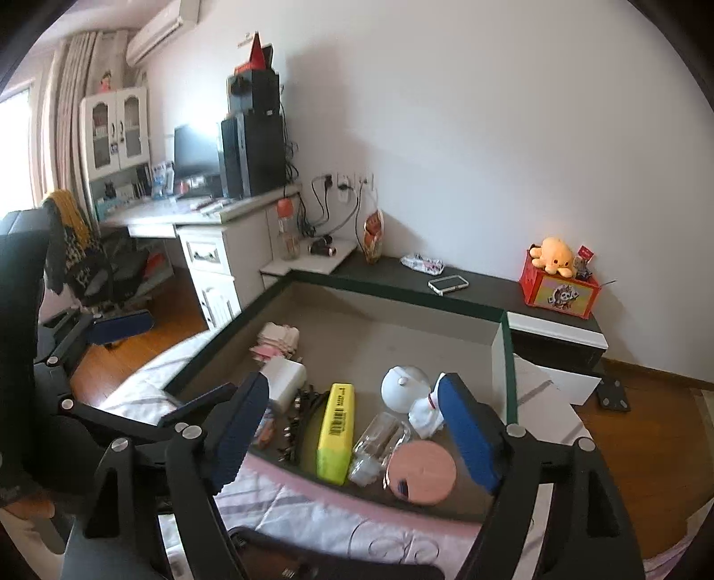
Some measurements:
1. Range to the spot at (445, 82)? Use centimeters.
77.7 centimeters
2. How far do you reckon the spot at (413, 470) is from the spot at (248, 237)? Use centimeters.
103.3 centimeters
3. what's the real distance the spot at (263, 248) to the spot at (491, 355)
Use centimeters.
102.2 centimeters
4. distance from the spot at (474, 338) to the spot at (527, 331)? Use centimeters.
67.7 centimeters
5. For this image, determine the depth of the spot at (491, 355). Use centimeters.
29.3 centimeters
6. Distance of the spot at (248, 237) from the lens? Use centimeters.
100.3 centimeters
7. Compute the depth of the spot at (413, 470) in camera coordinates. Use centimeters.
14.4 centimeters
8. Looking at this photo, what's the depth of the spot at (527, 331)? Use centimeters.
80.5 centimeters
